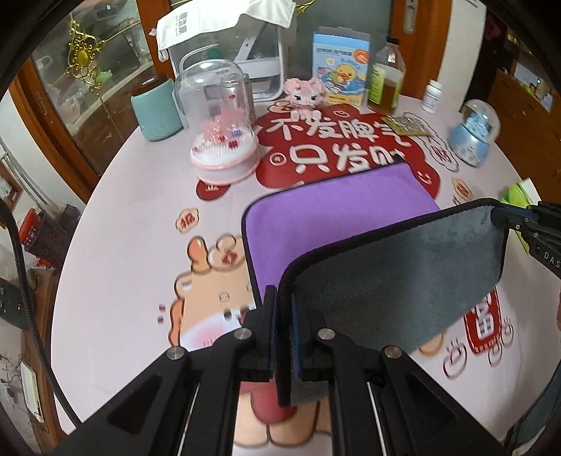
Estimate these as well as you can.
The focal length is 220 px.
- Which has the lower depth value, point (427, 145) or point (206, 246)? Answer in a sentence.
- I'd say point (206, 246).
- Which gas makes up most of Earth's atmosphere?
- Nitrogen
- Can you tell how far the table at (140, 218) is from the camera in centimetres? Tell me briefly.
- Depth: 28.7 centimeters.
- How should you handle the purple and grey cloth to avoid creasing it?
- Hold it by its edges and lay it down slowly, smoothing it flat as you go.
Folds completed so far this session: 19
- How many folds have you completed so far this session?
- 19 folds
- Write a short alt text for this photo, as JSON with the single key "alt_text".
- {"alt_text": "Black grippers handling a purple and grey cloth on a table with a cartoon-patterned cover"}
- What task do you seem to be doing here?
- Folding a cloth
